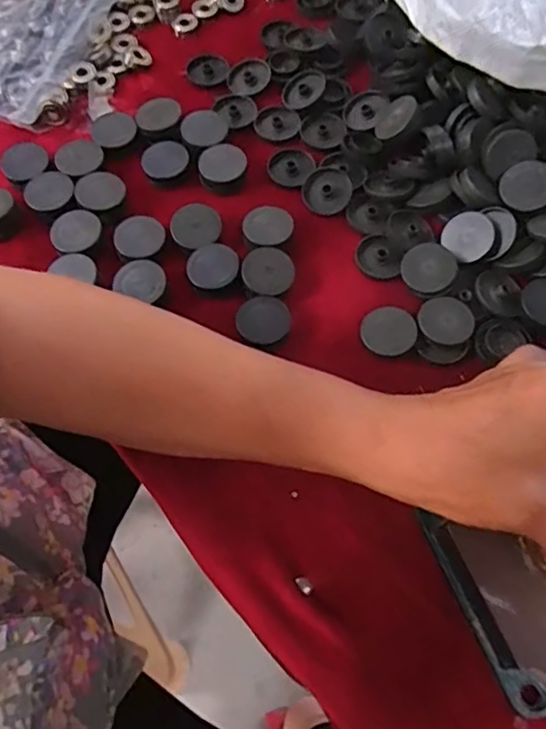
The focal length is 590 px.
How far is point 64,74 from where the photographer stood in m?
0.429

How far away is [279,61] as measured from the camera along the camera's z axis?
0.460 metres

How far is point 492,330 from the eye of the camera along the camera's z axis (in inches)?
14.30

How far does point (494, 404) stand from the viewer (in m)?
0.252

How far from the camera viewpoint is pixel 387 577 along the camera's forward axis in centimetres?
31.4

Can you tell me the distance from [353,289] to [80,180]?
0.197 meters

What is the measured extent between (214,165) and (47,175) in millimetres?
114

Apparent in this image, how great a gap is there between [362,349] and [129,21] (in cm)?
33.3

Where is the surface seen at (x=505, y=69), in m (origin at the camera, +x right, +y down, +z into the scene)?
(0.143, -0.182, 0.370)

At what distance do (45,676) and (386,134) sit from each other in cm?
39.8

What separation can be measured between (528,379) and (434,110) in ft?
0.756

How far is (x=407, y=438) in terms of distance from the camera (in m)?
0.251

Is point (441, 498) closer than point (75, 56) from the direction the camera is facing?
Yes

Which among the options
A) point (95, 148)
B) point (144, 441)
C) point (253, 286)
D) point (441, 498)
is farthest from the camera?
point (95, 148)

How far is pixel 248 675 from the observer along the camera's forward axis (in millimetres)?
905

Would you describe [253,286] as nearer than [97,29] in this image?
Yes

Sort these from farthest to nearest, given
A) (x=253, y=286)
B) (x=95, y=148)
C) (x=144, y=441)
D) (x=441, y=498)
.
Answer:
(x=95, y=148)
(x=253, y=286)
(x=144, y=441)
(x=441, y=498)

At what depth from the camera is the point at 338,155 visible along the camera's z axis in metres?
0.416

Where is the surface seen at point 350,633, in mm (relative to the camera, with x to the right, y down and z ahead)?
(40, 139, 306)

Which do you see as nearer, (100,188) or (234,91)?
(100,188)

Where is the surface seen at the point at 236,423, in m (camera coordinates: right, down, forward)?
(-0.017, 0.027, 0.264)

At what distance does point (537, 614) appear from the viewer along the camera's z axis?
0.919ft

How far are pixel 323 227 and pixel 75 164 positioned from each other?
17.7 centimetres
